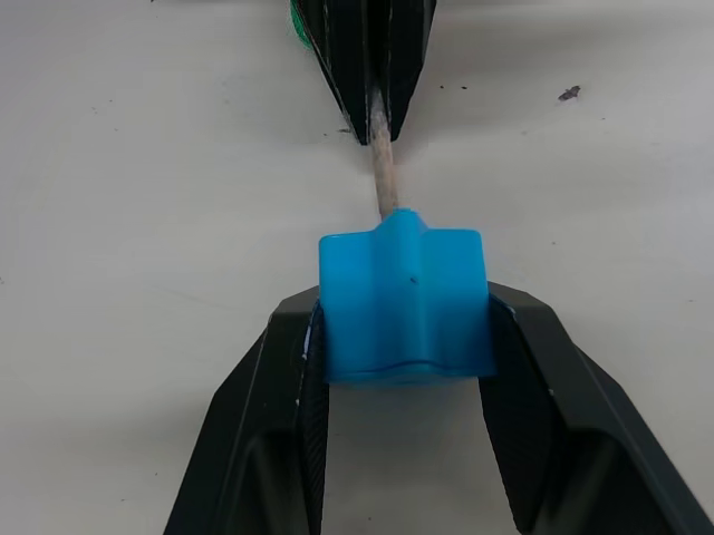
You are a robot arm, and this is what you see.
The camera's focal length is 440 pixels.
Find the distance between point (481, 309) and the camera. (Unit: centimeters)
About 7.9 centimeters from the camera.

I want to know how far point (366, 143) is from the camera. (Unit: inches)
4.2 inches, roughly.

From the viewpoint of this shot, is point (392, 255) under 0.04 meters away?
no

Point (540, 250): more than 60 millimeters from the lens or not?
yes

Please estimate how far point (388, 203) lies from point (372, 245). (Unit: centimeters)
Best guess: 2.4 centimeters.

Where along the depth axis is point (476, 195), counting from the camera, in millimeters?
Approximately 108 millimeters.

